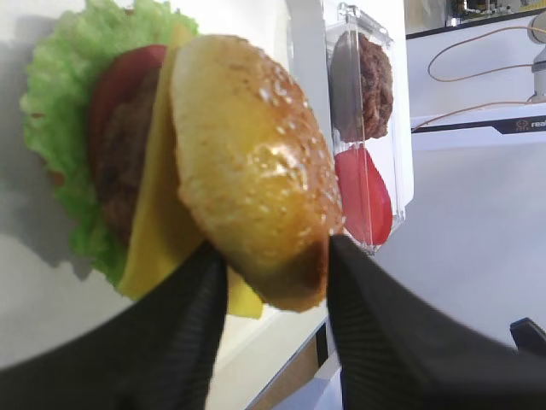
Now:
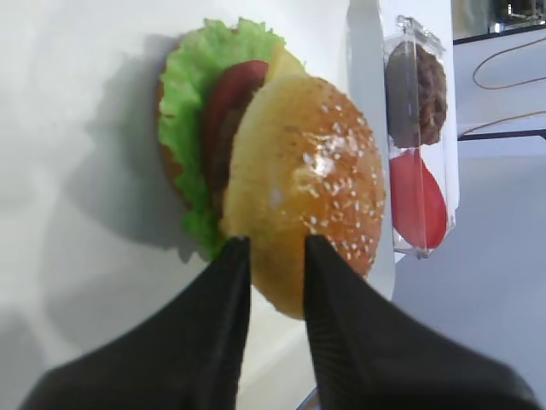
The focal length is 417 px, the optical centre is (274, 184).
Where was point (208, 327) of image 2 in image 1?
on the gripper
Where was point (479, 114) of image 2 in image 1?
[434, 105]
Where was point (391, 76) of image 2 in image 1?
[335, 68]
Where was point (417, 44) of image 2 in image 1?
[360, 34]
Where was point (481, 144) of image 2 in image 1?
[436, 136]
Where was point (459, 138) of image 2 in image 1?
[414, 131]
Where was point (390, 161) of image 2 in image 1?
[335, 155]
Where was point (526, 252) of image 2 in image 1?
[481, 239]
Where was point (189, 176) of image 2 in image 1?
[71, 184]
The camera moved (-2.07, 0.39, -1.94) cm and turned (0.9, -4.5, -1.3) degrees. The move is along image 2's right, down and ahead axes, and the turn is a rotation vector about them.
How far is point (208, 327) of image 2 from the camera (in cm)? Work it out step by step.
In image 1: it moves with the camera, so can't triangulate
Depth by eye ≈ 7.2 cm
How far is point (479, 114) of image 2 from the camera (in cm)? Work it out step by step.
In image 1: (434, 105)
Lens distortion: small
Corrected for the turn = (434, 105) rotated by (-0.9, 4.5, 1.3) degrees = (474, 113)
Disparity in x = 474 − 479 = -5 px, too small to triangulate
Depth by eye ≈ 133.8 cm
